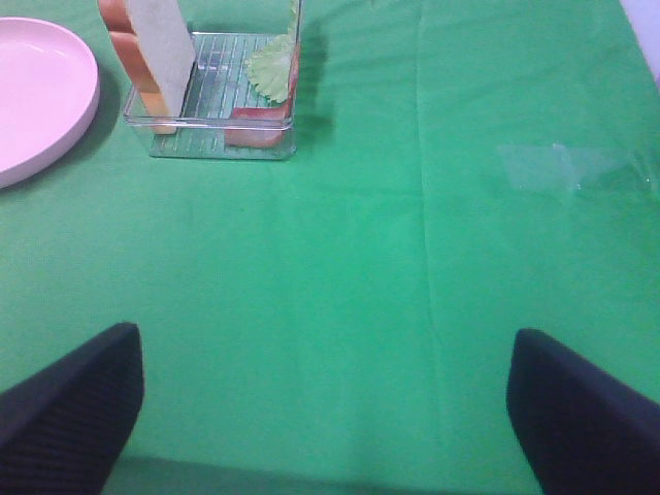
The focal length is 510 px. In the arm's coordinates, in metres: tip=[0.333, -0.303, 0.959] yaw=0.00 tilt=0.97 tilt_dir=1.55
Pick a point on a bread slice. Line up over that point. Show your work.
Bread slice: pixel (150, 36)
Spot straight below the gripper: below the picture
Gap right in the picture ≈ -0.129 m
Gap up in the picture ≈ 0.305 m
Picture right, in the arm's axes = (cos(yaw), sin(yaw)) = (cos(0.00), sin(0.00)) = (1.000, 0.000)
Picture up, in the arm's axes = (-sin(yaw), cos(yaw)) = (0.000, 1.000)
Move = gap right × picture right + gap up × picture up = -0.129 × (1.000, 0.000) + 0.305 × (0.000, 1.000) = (-0.129, 0.305) m
New position = tip + move = (0.333, -0.303) + (-0.129, 0.305) = (0.204, 0.002) m
Distance to move = √((-0.129)² + 0.305²) = 0.331 m
Lined up already (within 0.02 m)? 0.331 ≥ 0.02, so no
